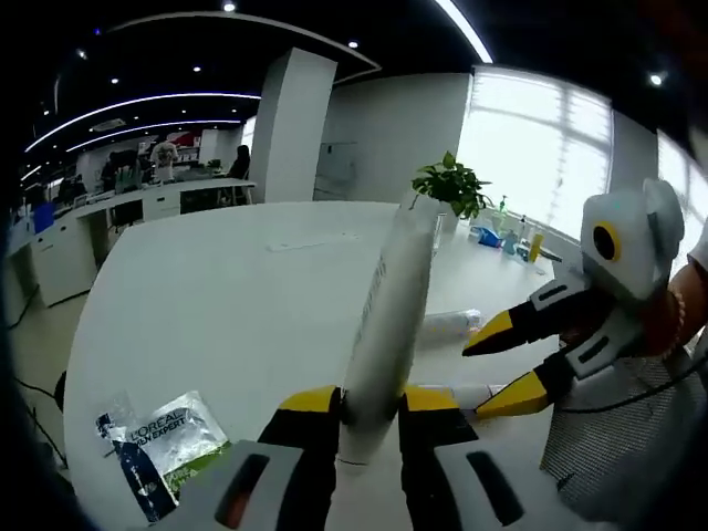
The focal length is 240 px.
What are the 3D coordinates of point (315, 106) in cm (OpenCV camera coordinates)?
(-58.7, -207.4, 219.0)

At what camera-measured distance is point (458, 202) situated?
0.975 metres

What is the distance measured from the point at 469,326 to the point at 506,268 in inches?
19.37

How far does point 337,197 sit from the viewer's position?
10.784 ft

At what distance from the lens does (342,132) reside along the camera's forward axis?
298.4 centimetres

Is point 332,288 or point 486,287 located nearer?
point 332,288

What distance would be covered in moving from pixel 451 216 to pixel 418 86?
2349 millimetres

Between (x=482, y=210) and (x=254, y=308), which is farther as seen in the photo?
(x=482, y=210)

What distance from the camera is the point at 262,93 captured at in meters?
2.074

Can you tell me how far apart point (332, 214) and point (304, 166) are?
2.037 meters

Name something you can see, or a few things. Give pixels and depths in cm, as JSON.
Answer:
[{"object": "square white column", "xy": [290, 127], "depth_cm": 214.7}, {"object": "white table", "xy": [221, 299], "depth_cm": 30.1}, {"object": "white tube", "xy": [387, 321], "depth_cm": 8.5}]

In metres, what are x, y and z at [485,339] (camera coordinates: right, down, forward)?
(0.092, 0.045, 0.159)

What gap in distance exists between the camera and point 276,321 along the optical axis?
28.4cm

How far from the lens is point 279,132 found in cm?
209.6

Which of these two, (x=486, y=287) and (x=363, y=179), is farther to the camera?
(x=363, y=179)

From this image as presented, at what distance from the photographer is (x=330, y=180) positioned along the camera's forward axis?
329.0 cm

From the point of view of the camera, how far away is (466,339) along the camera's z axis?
308 millimetres

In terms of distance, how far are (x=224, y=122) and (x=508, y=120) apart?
606.9cm
